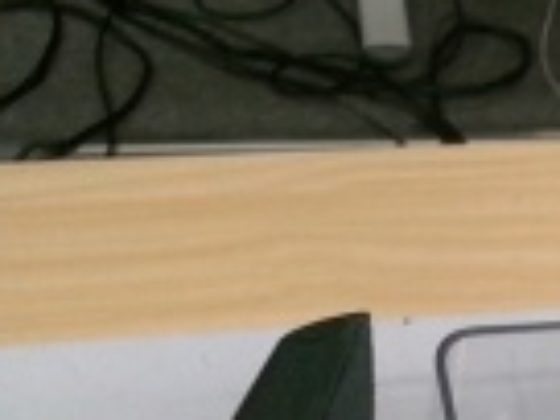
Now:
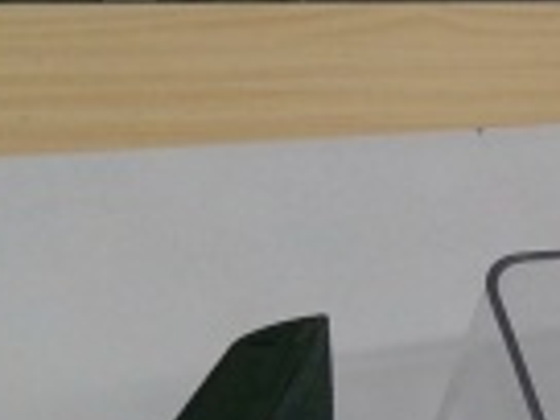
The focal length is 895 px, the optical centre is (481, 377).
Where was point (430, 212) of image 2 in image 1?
out of view
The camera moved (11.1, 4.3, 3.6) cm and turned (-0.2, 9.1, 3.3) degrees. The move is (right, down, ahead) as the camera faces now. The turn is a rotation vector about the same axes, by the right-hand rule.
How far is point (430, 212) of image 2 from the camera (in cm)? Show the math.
Same point in image 1: out of view, so can't triangulate
Depth by eye ≈ 29.2 cm
